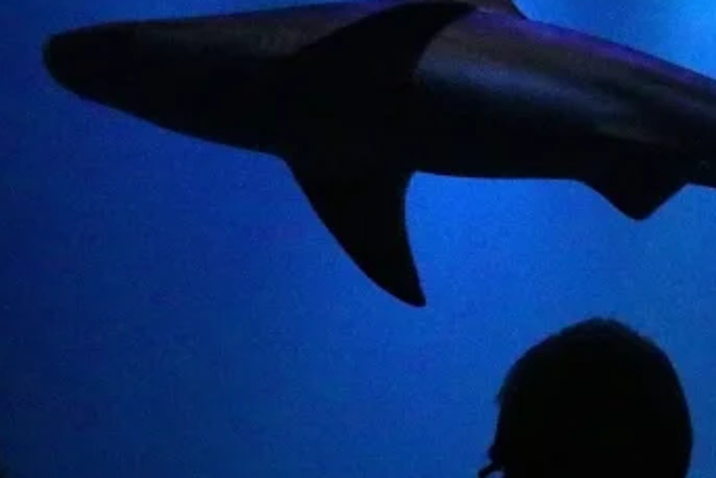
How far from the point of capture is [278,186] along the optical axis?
45815mm

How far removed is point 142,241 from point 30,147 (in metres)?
9.42

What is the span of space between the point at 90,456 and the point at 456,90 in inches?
1365

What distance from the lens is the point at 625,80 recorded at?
128 inches

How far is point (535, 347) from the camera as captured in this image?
1911 mm

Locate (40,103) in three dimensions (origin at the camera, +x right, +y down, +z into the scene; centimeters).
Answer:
(-1075, -456, 3547)

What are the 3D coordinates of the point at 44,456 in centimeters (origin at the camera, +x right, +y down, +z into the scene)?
(-1054, 737, 3428)

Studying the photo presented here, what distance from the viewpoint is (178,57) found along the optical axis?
309cm

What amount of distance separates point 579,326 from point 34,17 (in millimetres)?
29088

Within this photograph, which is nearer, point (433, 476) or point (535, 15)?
point (535, 15)

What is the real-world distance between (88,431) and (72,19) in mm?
14750

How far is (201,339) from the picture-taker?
46.2 m

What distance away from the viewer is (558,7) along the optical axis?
28.5 metres

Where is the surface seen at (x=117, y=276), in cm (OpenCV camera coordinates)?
(-1000, 163, 4282)

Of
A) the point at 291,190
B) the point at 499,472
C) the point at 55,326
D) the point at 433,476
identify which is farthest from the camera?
the point at 433,476

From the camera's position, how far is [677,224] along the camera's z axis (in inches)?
2262

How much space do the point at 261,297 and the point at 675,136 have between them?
180ft

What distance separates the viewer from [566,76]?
10.5ft

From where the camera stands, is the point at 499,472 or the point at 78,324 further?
the point at 78,324

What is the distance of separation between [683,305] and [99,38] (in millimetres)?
59581

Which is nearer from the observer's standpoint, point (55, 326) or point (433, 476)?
point (55, 326)

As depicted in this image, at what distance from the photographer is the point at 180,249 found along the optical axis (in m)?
46.2

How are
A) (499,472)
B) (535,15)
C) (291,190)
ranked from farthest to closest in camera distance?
(291,190) > (535,15) > (499,472)
